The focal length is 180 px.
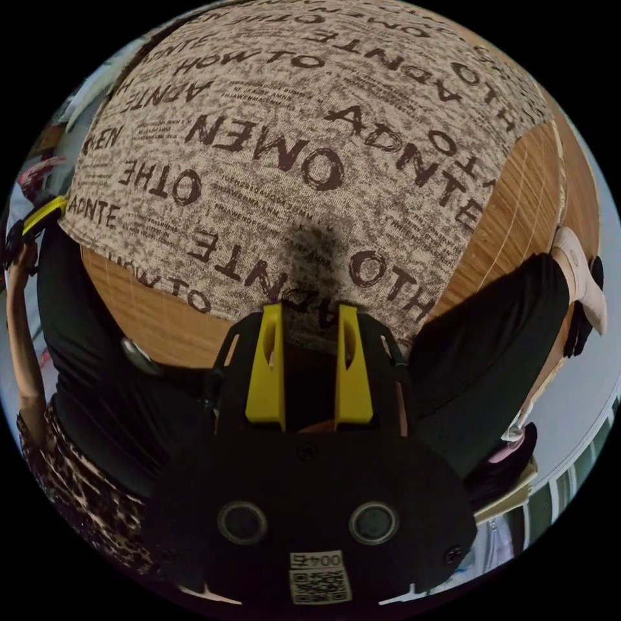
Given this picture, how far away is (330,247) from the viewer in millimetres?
180

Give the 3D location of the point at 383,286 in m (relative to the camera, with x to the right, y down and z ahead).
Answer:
(0.084, -0.034, 0.197)

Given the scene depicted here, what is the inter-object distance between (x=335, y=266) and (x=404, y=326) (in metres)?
0.124

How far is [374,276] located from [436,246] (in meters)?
0.085

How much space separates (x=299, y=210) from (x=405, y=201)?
0.364 feet

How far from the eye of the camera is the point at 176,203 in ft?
0.505

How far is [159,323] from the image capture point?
23.9cm

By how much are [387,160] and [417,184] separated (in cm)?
4.0

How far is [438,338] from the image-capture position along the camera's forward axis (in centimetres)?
23.4

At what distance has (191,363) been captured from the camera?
27.9cm

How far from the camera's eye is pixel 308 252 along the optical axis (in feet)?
0.602

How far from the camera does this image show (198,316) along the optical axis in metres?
0.229

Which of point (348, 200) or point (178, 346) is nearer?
point (348, 200)

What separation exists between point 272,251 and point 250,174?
8.5 centimetres

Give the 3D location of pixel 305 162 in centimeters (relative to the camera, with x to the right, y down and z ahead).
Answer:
(-0.6, -14.8, 13.9)

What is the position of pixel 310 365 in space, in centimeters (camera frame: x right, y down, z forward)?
(0.0, 7.3, 26.1)

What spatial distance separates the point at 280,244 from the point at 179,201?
0.138 m

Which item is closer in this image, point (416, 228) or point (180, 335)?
point (416, 228)

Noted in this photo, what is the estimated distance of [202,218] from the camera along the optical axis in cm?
16.6

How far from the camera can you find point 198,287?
0.674 feet

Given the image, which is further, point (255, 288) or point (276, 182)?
point (255, 288)
